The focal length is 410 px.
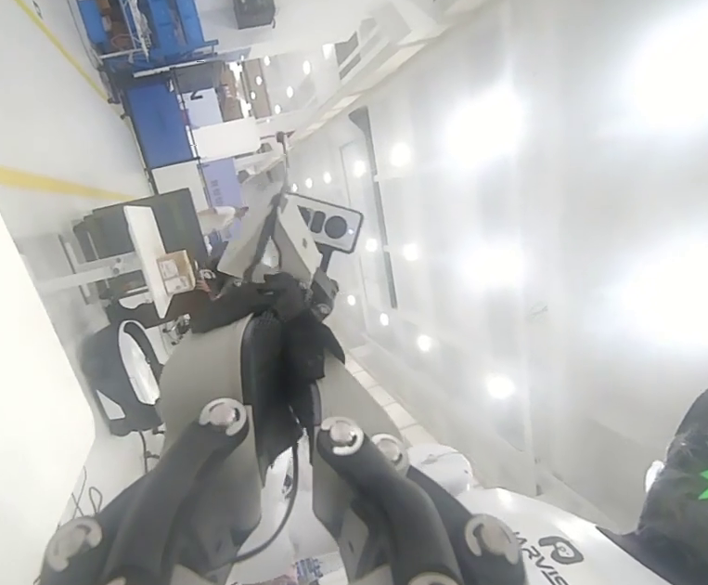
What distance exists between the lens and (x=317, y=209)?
0.332 metres

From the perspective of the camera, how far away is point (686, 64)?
3.427m

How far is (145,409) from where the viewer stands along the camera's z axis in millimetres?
2316

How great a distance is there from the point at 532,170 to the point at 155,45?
4.769 meters

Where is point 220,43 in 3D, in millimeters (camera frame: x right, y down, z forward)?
(-1757, -3128, 5361)

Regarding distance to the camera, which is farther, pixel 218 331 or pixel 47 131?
pixel 47 131

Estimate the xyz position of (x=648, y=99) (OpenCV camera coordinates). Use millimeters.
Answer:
(2152, -1410, 3651)

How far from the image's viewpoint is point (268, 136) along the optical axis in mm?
6603

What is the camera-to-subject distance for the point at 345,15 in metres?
5.566

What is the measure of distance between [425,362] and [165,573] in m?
6.489

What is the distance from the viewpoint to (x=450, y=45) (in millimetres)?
5238

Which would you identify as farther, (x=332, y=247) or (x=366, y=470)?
(x=332, y=247)

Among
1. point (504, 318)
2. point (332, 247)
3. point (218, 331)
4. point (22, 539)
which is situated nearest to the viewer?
point (218, 331)

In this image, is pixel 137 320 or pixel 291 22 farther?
pixel 291 22

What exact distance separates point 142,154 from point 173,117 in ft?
2.343

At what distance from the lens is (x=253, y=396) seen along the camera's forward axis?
10.4 centimetres

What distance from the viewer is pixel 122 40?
511.1cm

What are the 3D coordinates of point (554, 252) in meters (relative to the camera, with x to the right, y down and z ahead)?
(1.912, -0.355, 4.495)

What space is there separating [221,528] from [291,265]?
0.523 ft

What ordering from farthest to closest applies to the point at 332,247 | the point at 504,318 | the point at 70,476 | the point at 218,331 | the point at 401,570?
the point at 504,318 > the point at 70,476 > the point at 332,247 > the point at 218,331 > the point at 401,570

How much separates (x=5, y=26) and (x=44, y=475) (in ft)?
11.632

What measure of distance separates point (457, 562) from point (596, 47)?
4.702m

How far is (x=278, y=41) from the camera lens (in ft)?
18.208
